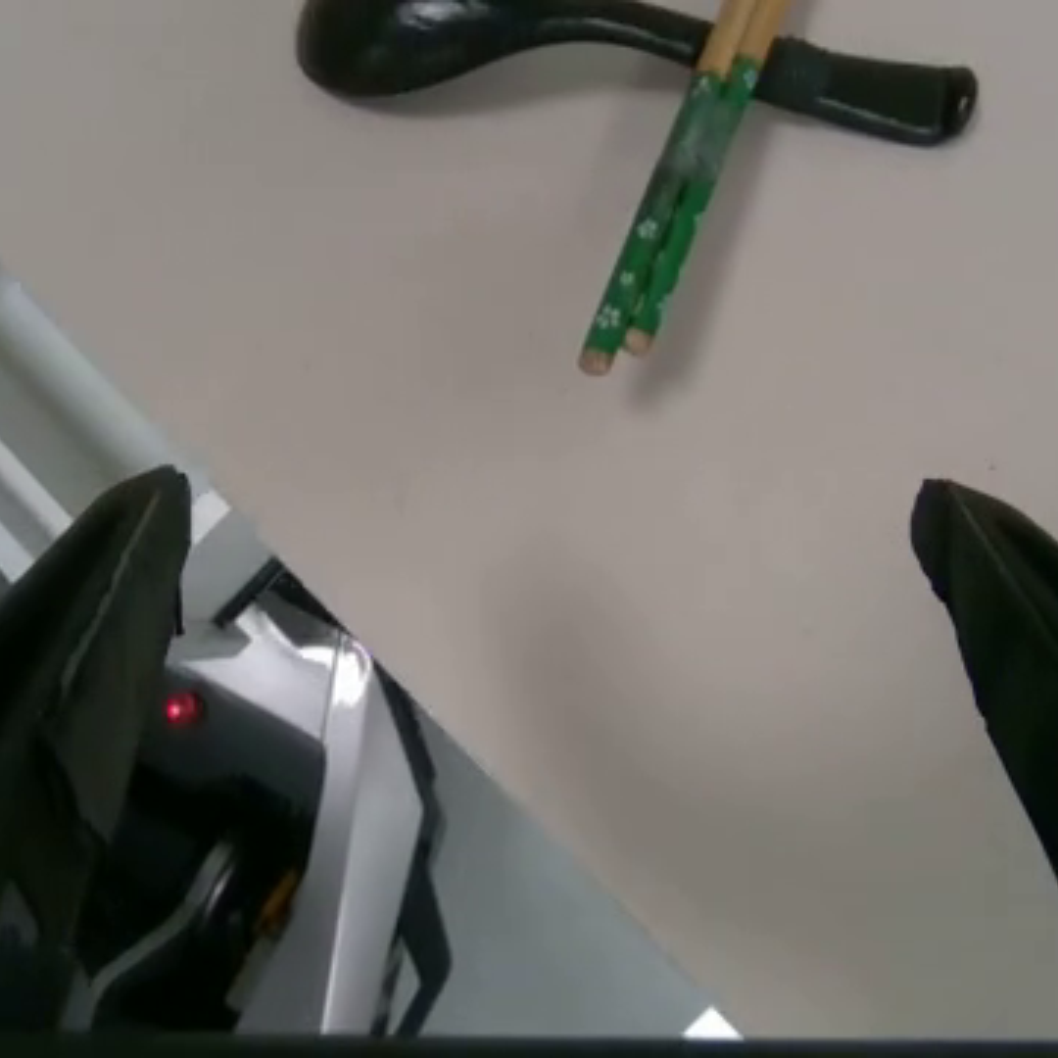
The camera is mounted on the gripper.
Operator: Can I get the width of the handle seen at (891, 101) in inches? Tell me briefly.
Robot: The handle seen at (891, 101) has a width of 0.8 inches.
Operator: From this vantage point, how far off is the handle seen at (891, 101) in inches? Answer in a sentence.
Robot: The distance between the camera and the handle seen at (891, 101) comes out to 10.2 inches.
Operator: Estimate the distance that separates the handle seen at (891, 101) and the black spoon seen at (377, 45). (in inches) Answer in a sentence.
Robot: The handle seen at (891, 101) and the black spoon seen at (377, 45) are 5.5 inches apart.
